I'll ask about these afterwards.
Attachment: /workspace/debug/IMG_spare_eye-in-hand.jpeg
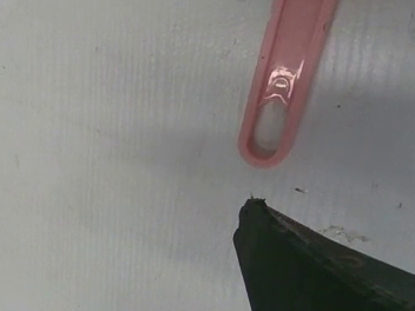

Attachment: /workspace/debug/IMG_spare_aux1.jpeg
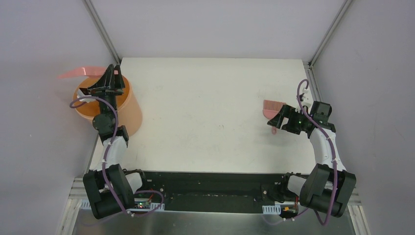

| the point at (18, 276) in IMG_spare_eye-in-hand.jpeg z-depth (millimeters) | 291 |
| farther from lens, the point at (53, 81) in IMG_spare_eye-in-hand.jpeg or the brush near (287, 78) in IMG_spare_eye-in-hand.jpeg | point at (53, 81) in IMG_spare_eye-in-hand.jpeg |
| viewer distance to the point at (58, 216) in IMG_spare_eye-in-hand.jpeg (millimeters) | 274 |
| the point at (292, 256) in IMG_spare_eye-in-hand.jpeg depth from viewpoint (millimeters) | 115 |
